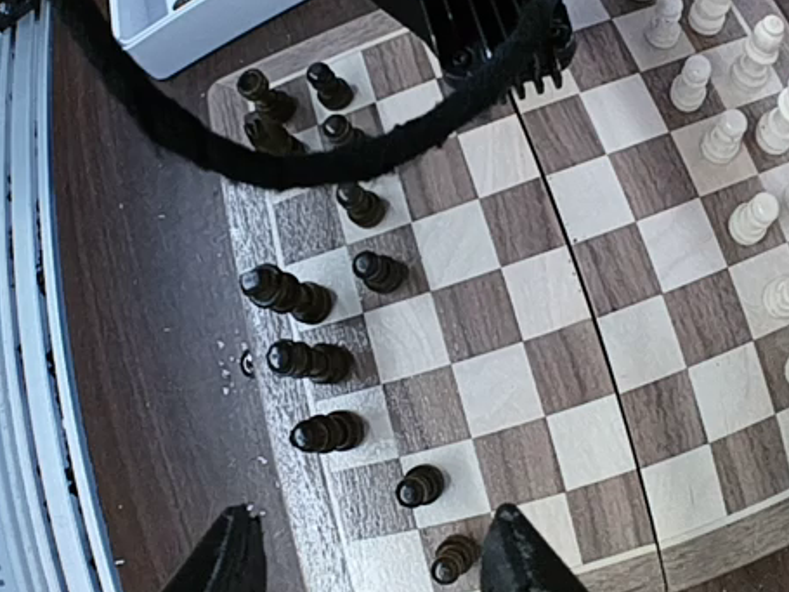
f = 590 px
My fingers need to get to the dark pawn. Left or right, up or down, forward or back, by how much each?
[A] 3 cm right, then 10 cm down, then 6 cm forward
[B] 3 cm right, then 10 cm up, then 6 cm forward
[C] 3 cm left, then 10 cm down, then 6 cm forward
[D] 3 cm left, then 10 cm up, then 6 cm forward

A

